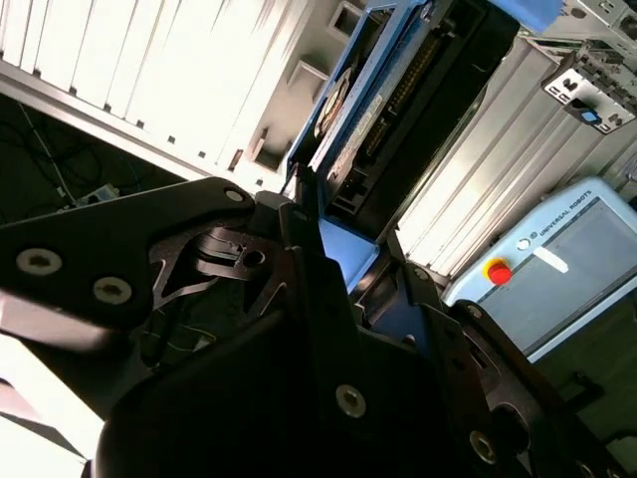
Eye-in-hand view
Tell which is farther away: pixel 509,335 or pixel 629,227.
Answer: Pixel 509,335 is farther.
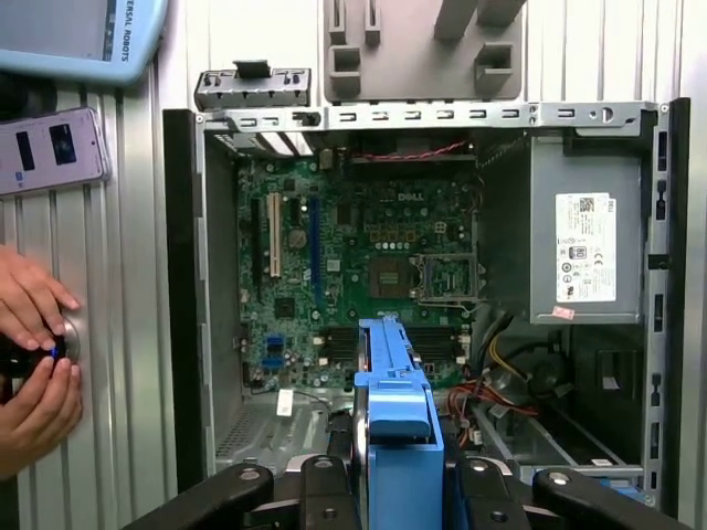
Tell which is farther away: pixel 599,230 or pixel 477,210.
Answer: Pixel 477,210 is farther.
